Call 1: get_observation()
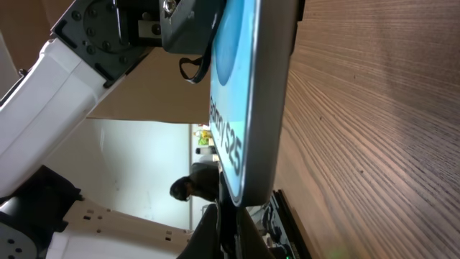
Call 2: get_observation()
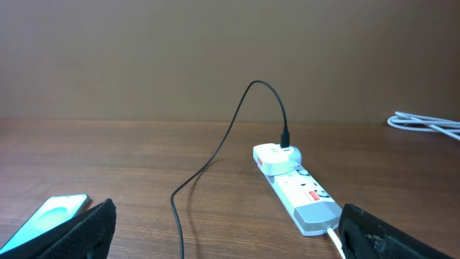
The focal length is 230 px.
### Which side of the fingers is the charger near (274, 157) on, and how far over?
Right 7.3 cm

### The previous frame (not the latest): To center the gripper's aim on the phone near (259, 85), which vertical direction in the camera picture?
Up

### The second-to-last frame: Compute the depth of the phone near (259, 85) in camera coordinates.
4.3 cm

